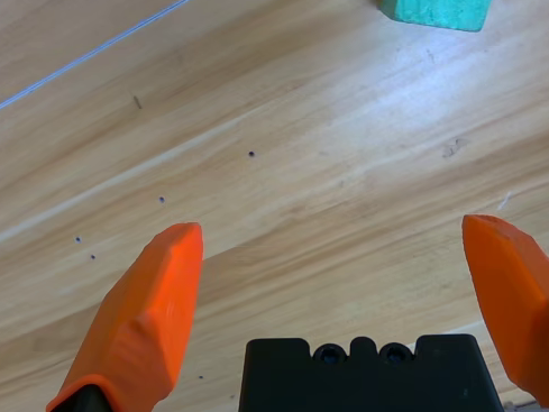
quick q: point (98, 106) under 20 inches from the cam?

yes

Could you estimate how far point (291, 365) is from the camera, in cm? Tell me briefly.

From the viewpoint of this photo, point (291, 365) is 7.6 centimeters away.

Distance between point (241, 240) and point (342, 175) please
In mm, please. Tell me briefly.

distance from point (241, 240) to point (342, 175) is roughly 82 millimeters

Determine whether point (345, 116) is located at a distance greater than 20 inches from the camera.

no

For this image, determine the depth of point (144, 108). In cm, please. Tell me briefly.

Point (144, 108) has a depth from the camera of 26.0 centimeters.

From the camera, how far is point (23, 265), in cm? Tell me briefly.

The range from the camera to point (23, 265) is 32.3 centimeters.

